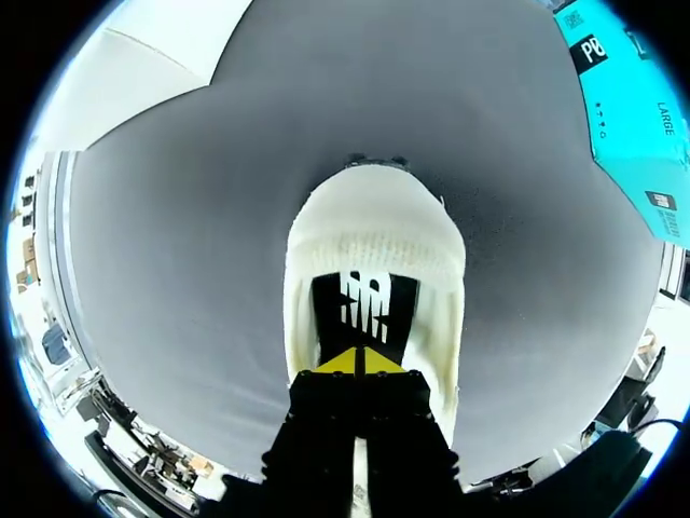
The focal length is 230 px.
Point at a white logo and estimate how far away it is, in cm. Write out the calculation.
Location: (370, 290)
Endpoints: (342, 306), (388, 308)
Size in the image = √((388 − 342)² + (308 − 306)²) = 46 px
True size ≈ 2.7 cm
Depth = focal length × true size ÷ size in the image = 230 × 2.7 ÷ 46 = 13.5 cm
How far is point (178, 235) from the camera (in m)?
0.156
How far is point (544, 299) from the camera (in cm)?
17.1
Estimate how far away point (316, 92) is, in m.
0.129
